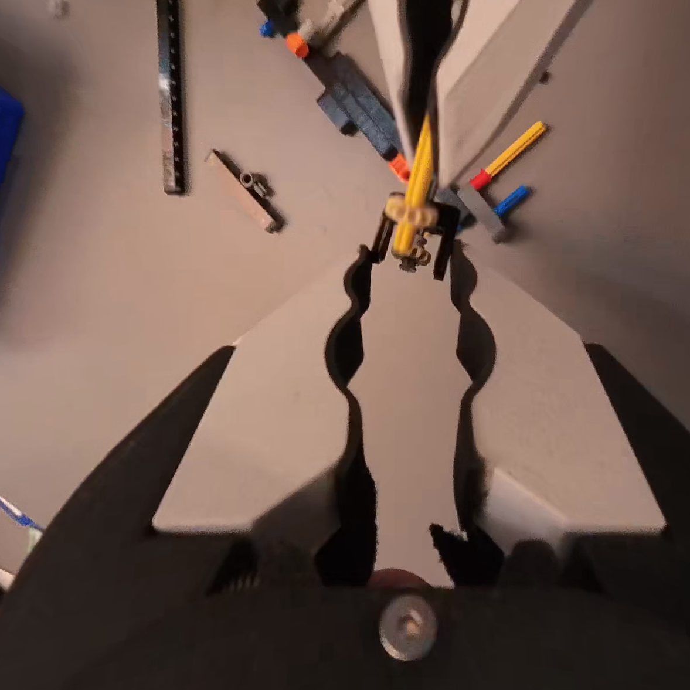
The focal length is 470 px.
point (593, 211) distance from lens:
0.186 meters
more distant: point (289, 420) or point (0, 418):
point (0, 418)
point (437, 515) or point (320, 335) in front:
point (320, 335)
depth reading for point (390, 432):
0.256 meters
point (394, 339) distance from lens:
0.243 meters
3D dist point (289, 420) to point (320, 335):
0.022 meters
